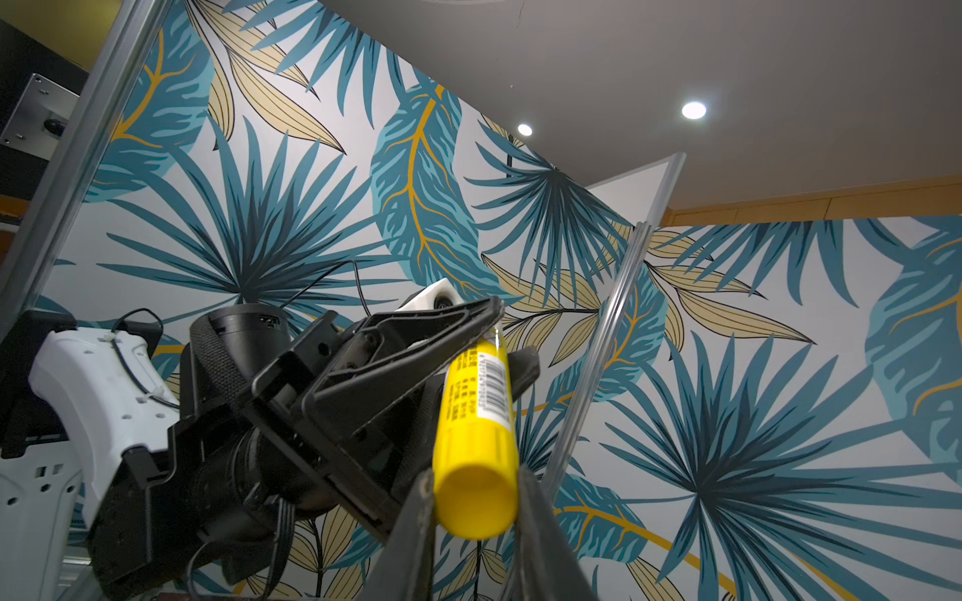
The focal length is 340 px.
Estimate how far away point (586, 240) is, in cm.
81.1
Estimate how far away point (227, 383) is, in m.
0.19
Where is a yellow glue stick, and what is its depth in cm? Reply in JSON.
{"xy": [476, 449], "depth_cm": 8.6}
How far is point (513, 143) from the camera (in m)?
0.71
